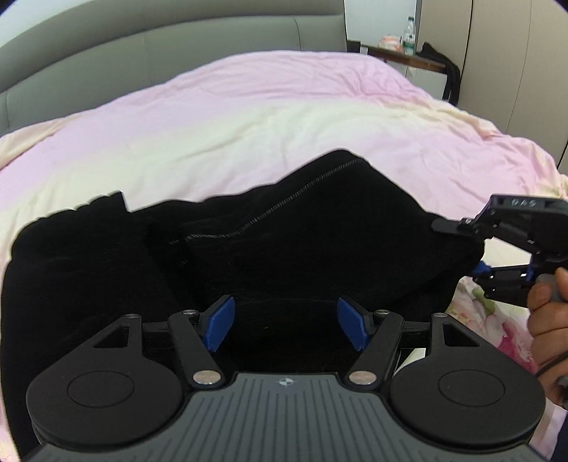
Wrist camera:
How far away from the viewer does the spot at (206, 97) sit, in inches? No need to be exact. Its depth is about 21 inches.
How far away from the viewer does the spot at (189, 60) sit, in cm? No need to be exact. About 84 centimeters from the camera.
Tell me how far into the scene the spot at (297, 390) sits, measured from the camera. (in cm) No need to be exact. Close to 6 centimeters.
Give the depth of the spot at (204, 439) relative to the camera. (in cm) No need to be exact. I'd say 4 centimeters.
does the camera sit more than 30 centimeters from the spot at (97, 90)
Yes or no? Yes
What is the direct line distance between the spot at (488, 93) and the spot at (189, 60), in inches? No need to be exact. Just about 70 inches.
